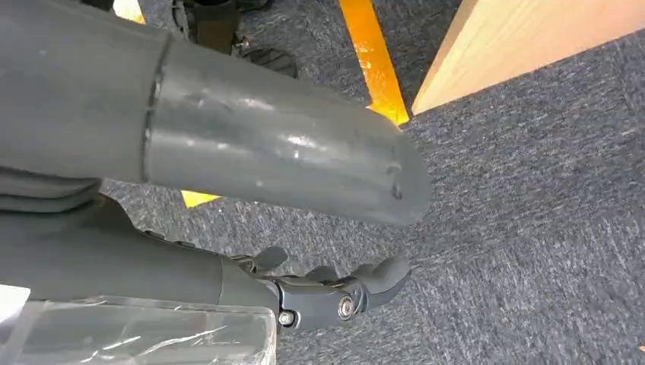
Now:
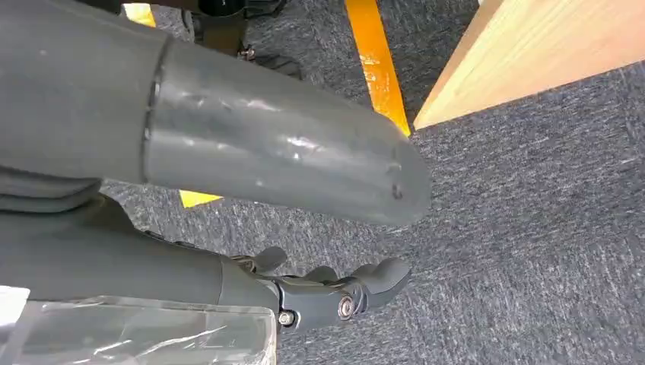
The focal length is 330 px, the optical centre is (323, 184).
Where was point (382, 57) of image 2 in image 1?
[376, 44]
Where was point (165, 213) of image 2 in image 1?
[168, 214]
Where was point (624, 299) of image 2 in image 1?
[631, 270]
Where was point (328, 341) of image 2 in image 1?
[339, 332]
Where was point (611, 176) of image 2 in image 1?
[612, 148]
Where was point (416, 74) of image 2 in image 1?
[411, 59]
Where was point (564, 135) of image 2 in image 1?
[563, 111]
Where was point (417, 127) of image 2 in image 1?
[416, 111]
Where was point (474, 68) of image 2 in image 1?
[471, 41]
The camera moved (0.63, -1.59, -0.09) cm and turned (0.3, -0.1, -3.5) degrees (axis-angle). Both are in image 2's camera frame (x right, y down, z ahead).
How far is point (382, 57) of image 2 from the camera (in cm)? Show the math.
Same point in image 1: (376, 44)
Lens distortion: small
With the camera's turn undone = (376, 44) rotated by (-0.3, 0.1, 3.5) degrees = (385, 49)
Parallax in y = 49 − 57 = -8 px, too small to triangulate
Depth by eye ≈ 69.0 cm
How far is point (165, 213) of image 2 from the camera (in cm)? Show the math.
Same point in image 1: (168, 214)
Lens distortion: small
With the camera's turn undone = (168, 214) rotated by (-0.3, 0.1, 3.5) degrees = (167, 206)
Parallax in y = 206 − 213 = -7 px, too small to triangulate
Depth by eye ≈ 78.4 cm
